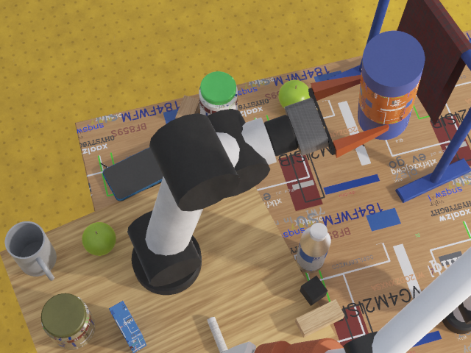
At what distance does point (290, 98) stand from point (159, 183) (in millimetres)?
317

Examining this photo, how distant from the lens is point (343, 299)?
146.2 cm

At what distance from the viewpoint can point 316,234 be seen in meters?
1.344

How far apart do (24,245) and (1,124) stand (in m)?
1.151

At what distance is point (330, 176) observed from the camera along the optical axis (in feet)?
5.145

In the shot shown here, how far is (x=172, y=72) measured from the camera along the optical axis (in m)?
2.626

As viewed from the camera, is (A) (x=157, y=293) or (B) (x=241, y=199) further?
(B) (x=241, y=199)

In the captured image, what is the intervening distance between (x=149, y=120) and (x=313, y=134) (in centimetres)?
48.9

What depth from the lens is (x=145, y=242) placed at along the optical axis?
1363mm

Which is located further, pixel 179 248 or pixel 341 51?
pixel 341 51

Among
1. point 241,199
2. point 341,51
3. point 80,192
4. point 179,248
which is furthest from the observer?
point 341,51

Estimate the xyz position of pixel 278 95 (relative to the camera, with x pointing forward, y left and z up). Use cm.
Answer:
(161.1, -8.9, 16.7)

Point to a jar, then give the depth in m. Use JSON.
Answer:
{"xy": [68, 321], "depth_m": 1.334}

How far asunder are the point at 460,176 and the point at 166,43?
1.384 metres

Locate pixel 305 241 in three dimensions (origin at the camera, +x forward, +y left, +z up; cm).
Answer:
(137.6, -12.5, -11.5)

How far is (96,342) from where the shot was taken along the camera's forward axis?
142.0 centimetres

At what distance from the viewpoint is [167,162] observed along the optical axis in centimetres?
112.1

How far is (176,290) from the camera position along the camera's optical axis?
1.439m
